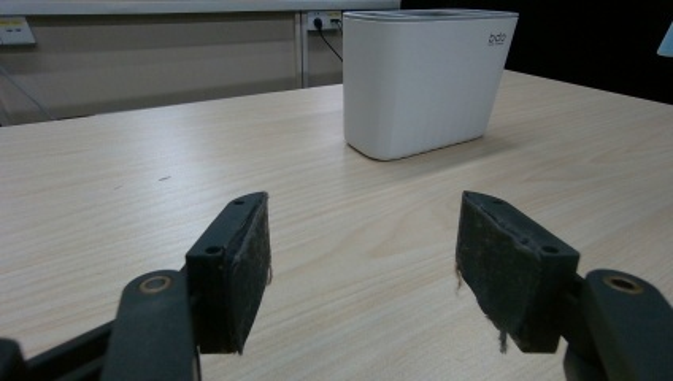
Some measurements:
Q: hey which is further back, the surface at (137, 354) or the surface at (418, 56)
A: That's the surface at (418, 56).
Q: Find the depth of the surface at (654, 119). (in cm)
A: Looks like 41.5 cm.
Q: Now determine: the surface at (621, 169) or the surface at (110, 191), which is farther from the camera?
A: The surface at (621, 169), it's more distant.
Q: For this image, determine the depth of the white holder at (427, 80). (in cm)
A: Roughly 27.2 cm from the viewpoint.
